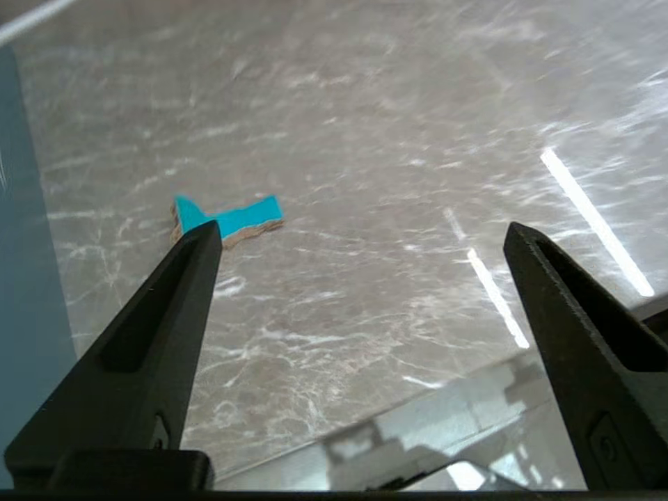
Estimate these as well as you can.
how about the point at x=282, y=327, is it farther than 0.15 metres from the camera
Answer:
yes
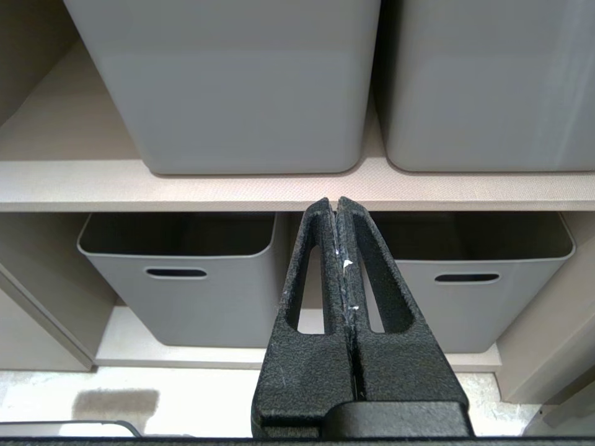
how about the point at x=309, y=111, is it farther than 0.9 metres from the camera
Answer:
no
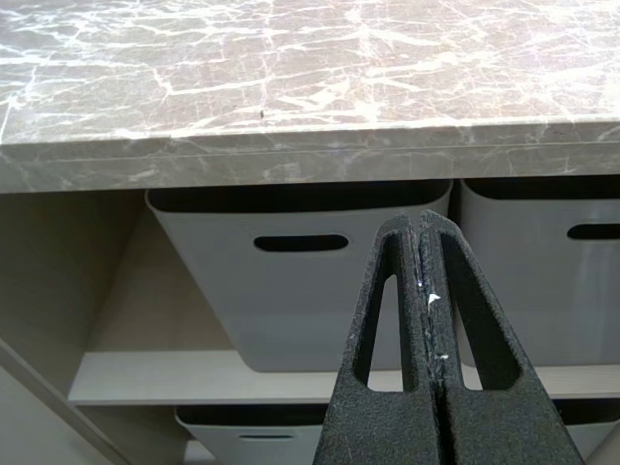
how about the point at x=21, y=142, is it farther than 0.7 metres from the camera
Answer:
no
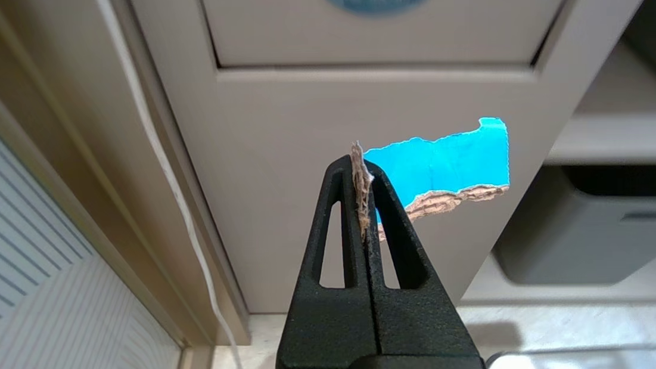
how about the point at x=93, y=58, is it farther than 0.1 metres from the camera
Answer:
yes
